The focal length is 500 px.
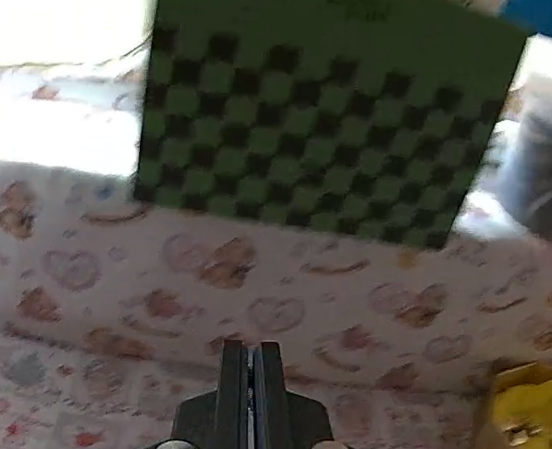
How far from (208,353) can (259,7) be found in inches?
9.05

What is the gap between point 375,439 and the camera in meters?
0.318

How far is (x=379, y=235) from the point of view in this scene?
262 mm

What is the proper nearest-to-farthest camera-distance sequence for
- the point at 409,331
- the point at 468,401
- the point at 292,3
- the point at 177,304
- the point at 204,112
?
the point at 292,3
the point at 204,112
the point at 177,304
the point at 409,331
the point at 468,401

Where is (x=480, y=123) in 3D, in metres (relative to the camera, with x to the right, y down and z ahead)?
(0.101, -0.049, 0.227)

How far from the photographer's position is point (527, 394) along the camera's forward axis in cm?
34.4

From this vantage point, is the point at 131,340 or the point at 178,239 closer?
the point at 178,239

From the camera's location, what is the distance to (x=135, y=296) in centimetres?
30.0

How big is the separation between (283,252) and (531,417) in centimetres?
24.4

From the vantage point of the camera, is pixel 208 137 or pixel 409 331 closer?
pixel 208 137

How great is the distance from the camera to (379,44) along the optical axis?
20.3 centimetres

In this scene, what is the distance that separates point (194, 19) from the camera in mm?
193

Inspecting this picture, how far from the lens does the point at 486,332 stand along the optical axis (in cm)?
33.8

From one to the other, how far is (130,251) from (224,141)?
9.9cm

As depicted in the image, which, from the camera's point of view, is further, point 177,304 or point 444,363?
point 444,363

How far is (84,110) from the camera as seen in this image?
32.1 centimetres

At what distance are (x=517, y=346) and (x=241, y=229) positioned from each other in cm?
24.1

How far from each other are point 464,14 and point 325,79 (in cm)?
7.1

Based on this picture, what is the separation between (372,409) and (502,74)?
245 millimetres

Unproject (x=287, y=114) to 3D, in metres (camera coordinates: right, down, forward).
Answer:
(0.005, -0.050, 0.221)

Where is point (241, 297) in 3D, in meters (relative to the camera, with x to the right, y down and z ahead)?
(-0.021, 0.045, 0.306)

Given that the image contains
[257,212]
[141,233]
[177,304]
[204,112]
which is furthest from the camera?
[177,304]

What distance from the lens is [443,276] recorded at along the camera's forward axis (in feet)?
1.006
